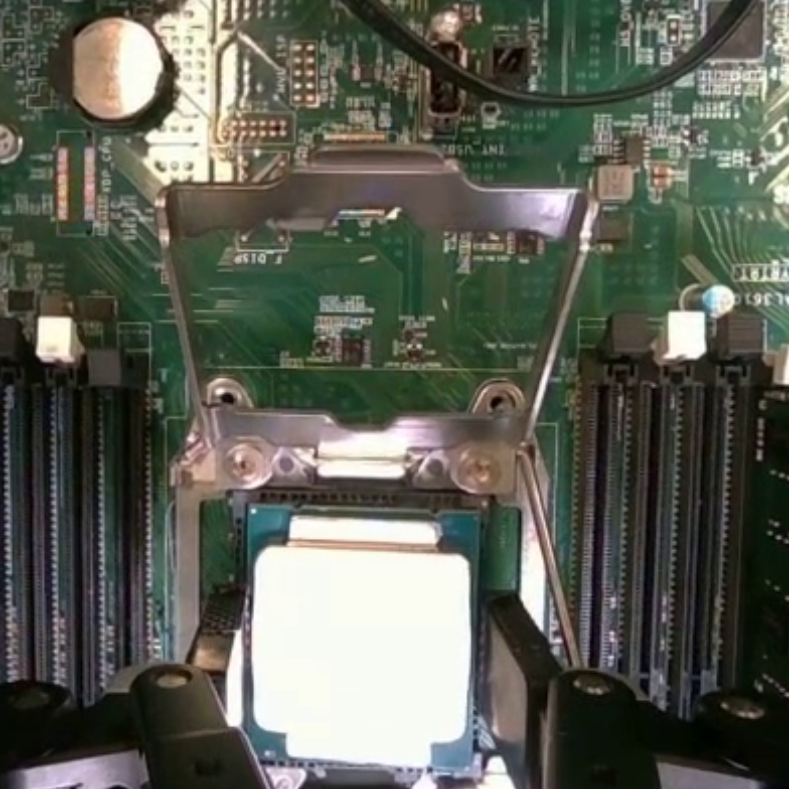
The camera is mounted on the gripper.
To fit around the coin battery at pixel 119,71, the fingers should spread 2.3 centimetres.
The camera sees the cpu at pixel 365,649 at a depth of 15.8 centimetres.
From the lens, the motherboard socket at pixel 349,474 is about 15.9 centimetres away.
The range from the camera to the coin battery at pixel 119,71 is 15.8 centimetres.
